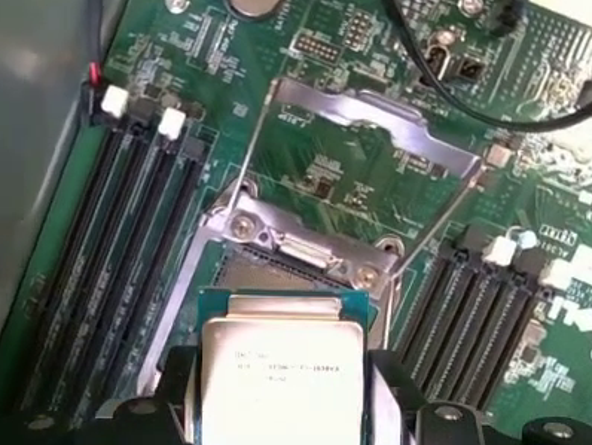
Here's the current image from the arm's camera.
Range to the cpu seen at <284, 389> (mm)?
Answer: In camera coordinates, the cpu seen at <284, 389> has a depth of 142 millimeters.
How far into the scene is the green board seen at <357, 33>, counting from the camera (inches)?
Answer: From the lens, the green board seen at <357, 33> is about 8.1 inches away.
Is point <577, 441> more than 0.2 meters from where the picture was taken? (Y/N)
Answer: N
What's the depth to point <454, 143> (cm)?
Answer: Along the camera's viewing axis, point <454, 143> is 21.2 centimeters out.
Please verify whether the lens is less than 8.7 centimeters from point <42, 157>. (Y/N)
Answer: N
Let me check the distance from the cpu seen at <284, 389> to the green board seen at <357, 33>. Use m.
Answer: Measured in 3D, the distance from the cpu seen at <284, 389> to the green board seen at <357, 33> is 0.127 meters.
